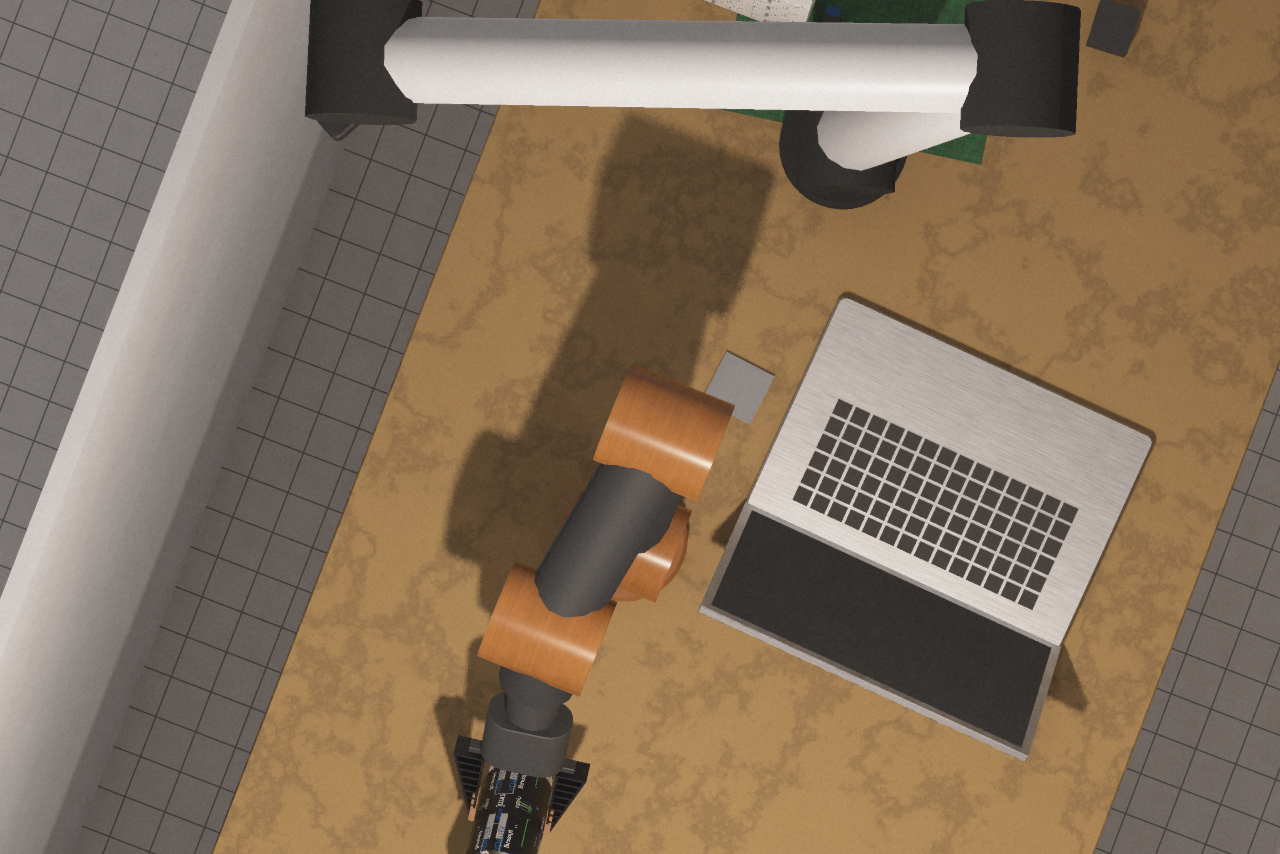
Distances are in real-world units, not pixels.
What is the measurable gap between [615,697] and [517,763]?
22.2 cm

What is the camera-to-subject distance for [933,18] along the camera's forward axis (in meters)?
4.81

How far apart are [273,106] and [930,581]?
2.674 ft

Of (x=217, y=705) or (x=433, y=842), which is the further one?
(x=217, y=705)

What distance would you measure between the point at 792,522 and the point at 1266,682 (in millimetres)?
1123

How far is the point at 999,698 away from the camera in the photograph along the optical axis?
4.66m

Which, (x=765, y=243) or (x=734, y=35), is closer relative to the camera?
(x=734, y=35)

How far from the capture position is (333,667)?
4.79 metres

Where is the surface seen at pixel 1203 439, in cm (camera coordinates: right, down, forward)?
(56.3, 1.3, 479.6)

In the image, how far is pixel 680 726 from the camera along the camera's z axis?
4.79m

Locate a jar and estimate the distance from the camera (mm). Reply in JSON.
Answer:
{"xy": [510, 814], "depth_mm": 4654}

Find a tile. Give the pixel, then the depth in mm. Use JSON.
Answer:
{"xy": [740, 386], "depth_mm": 4793}

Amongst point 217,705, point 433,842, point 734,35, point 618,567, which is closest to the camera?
point 734,35

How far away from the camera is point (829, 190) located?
471.4 cm

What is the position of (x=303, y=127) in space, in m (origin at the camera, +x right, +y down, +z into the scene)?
(-0.364, -0.324, 5.192)

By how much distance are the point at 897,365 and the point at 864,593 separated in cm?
23.7

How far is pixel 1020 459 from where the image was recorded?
4.78 metres

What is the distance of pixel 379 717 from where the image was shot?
15.704 ft

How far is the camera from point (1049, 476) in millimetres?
4783
